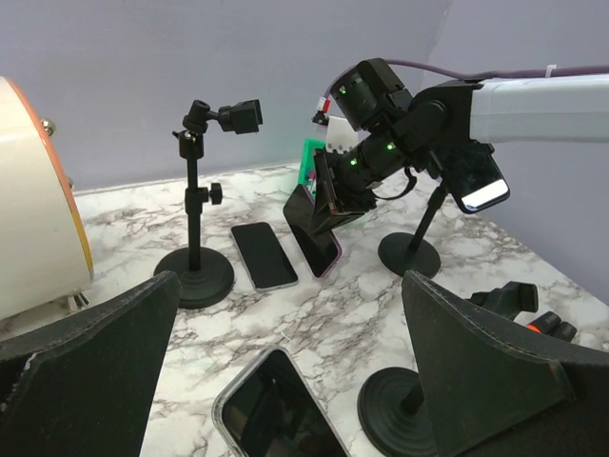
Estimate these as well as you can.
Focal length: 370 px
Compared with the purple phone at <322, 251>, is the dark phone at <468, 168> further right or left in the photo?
right

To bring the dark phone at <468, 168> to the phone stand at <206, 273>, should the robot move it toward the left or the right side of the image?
left

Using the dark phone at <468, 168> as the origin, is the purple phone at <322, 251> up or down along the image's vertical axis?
down

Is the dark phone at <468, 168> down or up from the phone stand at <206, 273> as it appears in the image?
up

